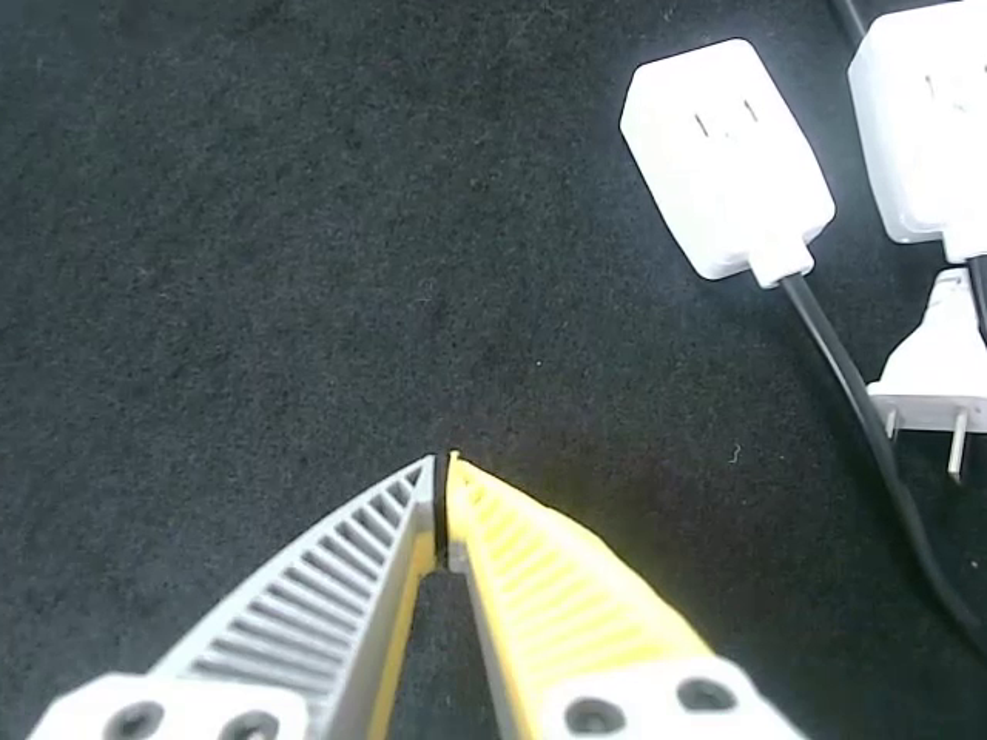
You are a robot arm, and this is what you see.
How far does the white plug at column 720, row 150 extend at its longest, in m? Digits only.
=> 0.05
